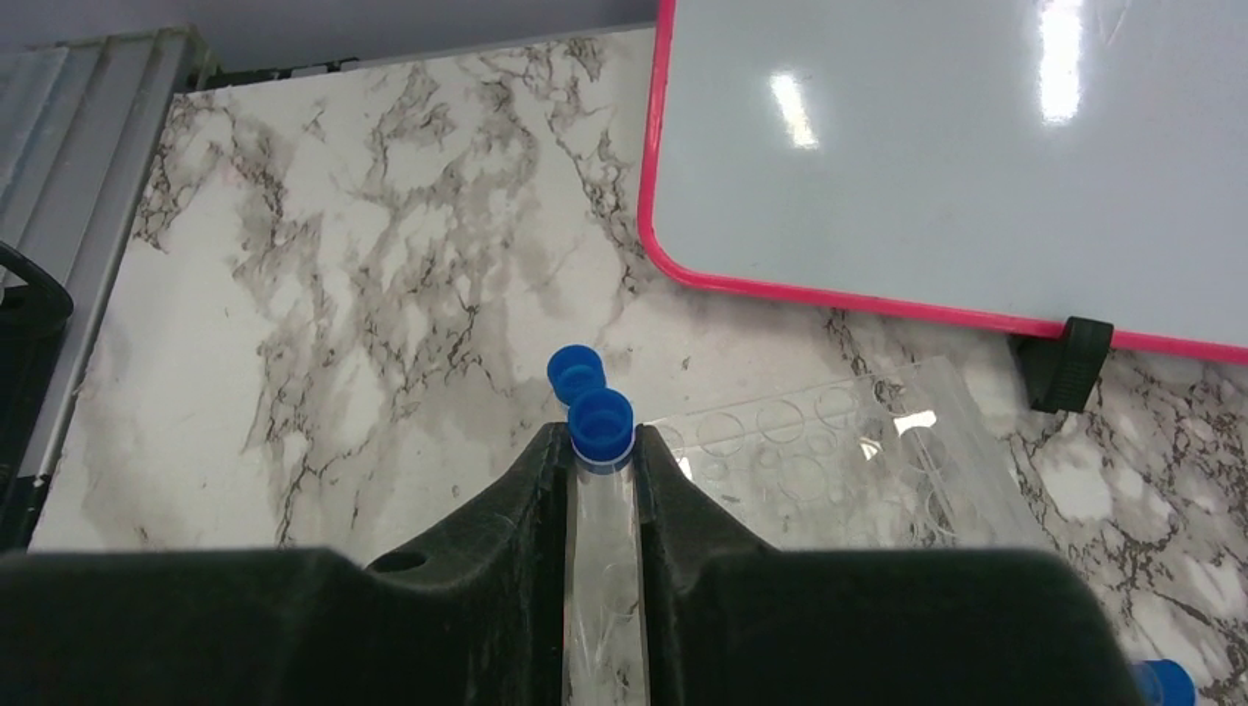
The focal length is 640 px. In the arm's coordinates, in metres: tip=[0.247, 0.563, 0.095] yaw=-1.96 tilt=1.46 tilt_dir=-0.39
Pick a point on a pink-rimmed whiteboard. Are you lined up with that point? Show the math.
Pink-rimmed whiteboard: at (960, 161)
Spot straight below the gripper: (604, 438)
Error right in the picture ≈ 0.115 m
Error up in the picture ≈ 0.104 m
Picture right, in the arm's axes = (cos(yaw), sin(yaw)) = (cos(-1.96), sin(-1.96)) = (-0.379, -0.925)
Picture up, in the arm's axes = (-sin(yaw), cos(yaw)) = (0.925, -0.379)
Move = error right × picture right + error up × picture up = 0.115 × (-0.379, -0.925) + 0.104 × (0.925, -0.379) = (0.053, -0.146) m
Target = tip + move = (0.247, 0.563) + (0.053, -0.146) = (0.300, 0.417) m
Distance to move = √(0.053² + (-0.146)²) = 0.155 m
Lined up (within 0.02 m)? 0.155 ≥ 0.02, so no
